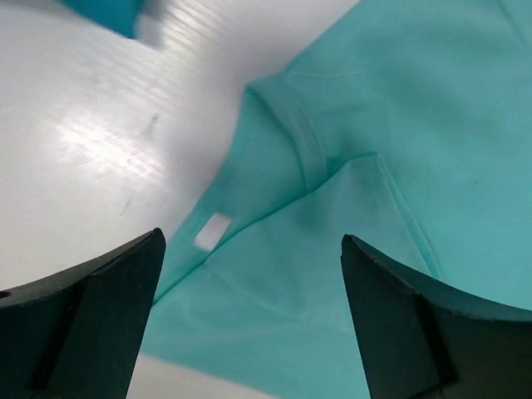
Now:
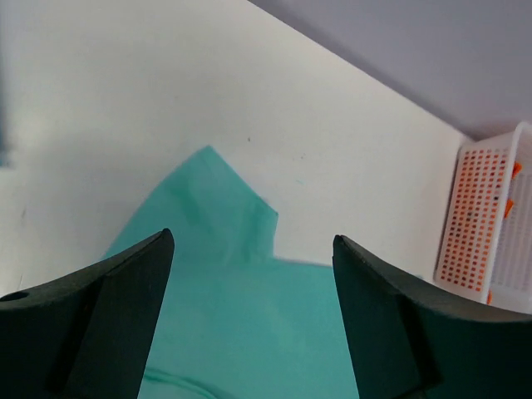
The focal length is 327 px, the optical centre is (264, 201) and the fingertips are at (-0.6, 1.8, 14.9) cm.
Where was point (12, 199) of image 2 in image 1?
[146, 94]
